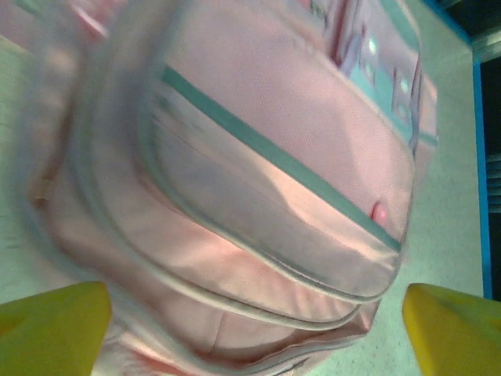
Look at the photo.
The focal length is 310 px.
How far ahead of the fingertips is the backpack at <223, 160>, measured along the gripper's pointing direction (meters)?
about 0.086 meters

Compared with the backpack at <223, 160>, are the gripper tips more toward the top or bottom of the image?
bottom

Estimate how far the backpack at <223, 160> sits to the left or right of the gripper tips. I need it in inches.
0.7 inches to the left

